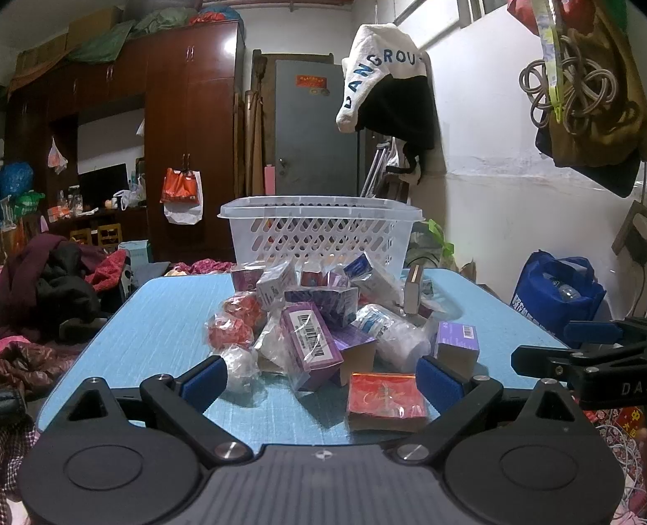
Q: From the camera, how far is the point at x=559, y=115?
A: The point at x=559, y=115 has a depth from the camera of 39.6 cm.
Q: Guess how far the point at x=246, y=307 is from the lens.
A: In this image, the depth of the point at x=246, y=307 is roughly 32.0 cm.
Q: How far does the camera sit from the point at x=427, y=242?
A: From the viewpoint of this photo, the point at x=427, y=242 is 107.1 cm away.
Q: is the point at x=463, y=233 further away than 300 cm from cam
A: No
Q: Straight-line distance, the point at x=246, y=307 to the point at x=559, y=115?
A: The estimated distance from the point at x=559, y=115 to the point at x=246, y=307 is 61.4 cm.
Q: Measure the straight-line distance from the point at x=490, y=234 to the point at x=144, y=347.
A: Straight-line distance, the point at x=490, y=234 to the point at x=144, y=347: 110.5 cm.
